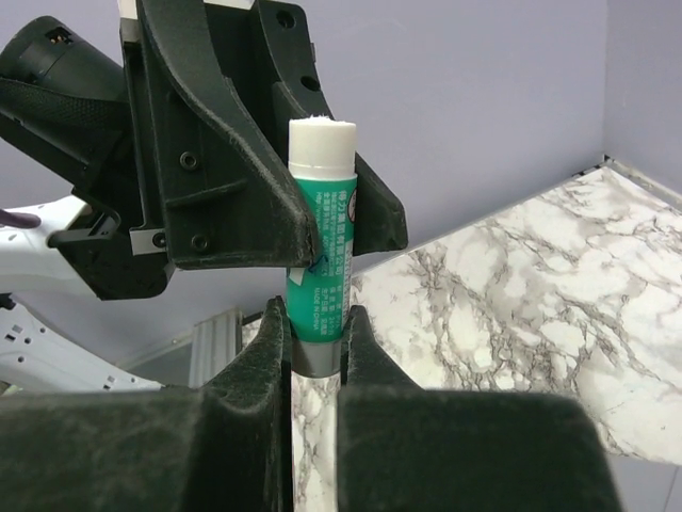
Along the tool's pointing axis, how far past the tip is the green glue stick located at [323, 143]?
Approx. 0.7 centimeters.

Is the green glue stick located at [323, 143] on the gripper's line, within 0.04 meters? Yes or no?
no

